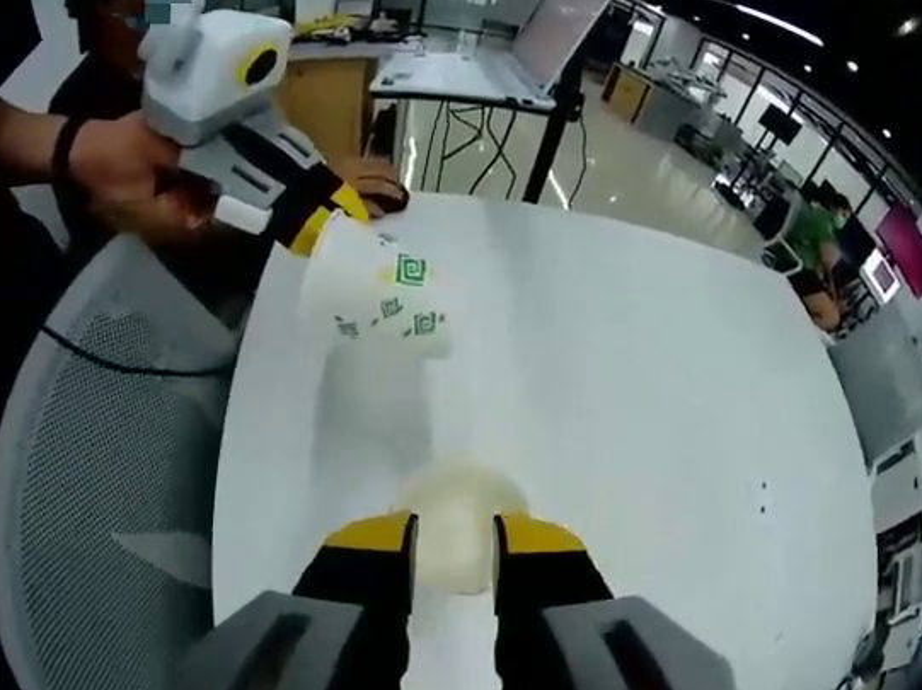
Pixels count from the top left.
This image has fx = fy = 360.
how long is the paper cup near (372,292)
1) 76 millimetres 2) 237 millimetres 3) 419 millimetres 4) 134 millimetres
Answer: 1
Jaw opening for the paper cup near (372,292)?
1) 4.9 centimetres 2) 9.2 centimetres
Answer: 1
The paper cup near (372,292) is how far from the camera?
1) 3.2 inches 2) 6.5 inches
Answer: 2
